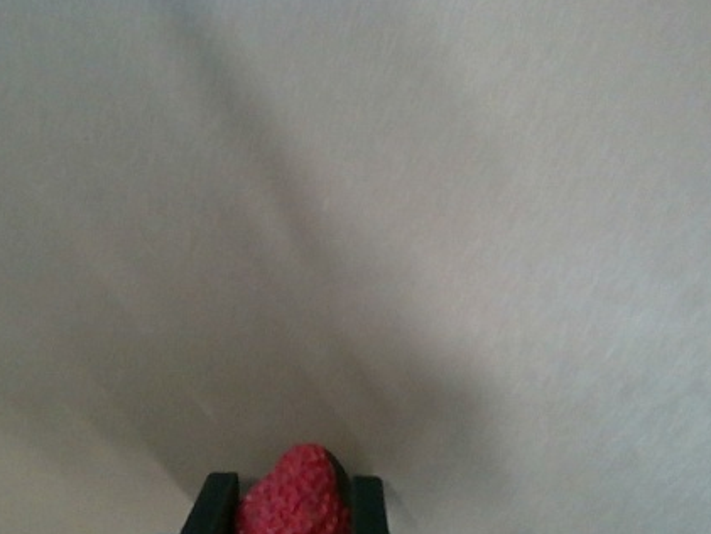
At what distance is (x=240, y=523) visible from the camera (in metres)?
0.14

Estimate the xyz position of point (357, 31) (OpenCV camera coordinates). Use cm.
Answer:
(0.0, -5.0, 14.1)

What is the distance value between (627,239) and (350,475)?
0.268 ft

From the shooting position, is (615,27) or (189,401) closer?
(615,27)

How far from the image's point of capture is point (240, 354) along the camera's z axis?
0.501 ft

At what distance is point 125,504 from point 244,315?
0.194 feet

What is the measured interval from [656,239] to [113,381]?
128mm

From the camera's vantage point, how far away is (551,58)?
13.8cm

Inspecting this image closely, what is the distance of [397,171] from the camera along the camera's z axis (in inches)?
5.66

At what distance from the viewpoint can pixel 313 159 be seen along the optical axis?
0.14 meters

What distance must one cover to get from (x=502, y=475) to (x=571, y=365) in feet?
0.10

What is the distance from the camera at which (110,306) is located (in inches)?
6.09

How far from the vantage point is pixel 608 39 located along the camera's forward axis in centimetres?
13.6

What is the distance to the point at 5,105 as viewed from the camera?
0.495 feet

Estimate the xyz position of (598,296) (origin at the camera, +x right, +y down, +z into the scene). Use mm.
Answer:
(52, 6, 143)

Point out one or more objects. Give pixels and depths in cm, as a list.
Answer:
- strawberry (293, 529): 12.9 cm
